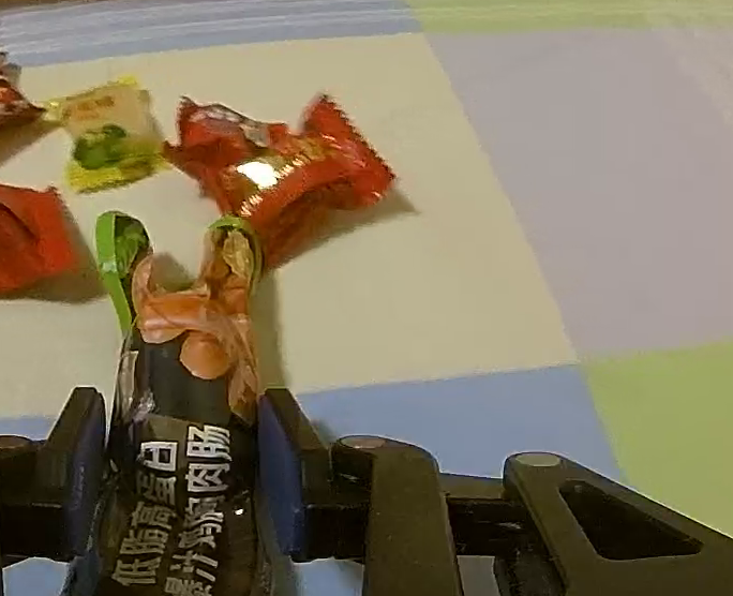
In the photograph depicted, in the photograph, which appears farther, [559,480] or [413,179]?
[413,179]

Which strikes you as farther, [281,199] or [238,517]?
[281,199]

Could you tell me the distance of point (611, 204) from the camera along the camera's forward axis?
0.232m

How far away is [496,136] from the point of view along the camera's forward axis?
0.249 m

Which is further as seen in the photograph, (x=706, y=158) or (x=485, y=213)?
(x=706, y=158)

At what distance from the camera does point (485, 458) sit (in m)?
0.178

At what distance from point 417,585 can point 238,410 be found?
6.9 cm

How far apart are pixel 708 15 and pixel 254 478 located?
0.284 metres

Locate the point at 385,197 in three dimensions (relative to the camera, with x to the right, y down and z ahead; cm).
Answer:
(0.6, -2.8, 22.8)

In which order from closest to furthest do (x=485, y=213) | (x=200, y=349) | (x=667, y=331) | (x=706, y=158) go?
(x=200, y=349), (x=667, y=331), (x=485, y=213), (x=706, y=158)

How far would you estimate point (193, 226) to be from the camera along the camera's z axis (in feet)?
0.712

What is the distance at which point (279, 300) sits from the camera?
0.203 meters

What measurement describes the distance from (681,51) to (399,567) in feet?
0.894

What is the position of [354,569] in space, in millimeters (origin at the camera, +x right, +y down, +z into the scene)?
(-1, 51, 145)

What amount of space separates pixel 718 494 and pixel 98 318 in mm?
159

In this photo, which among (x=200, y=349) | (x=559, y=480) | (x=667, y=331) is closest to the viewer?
(x=559, y=480)

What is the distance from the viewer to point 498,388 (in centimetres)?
19.0

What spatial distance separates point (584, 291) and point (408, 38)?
0.122 meters

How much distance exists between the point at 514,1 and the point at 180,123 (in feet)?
0.514

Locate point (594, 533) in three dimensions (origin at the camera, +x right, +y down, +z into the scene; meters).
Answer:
(0.026, 0.026, 0.086)

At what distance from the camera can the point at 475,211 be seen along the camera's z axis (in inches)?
8.92

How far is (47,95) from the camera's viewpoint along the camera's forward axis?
0.252 meters

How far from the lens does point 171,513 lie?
4.59 inches
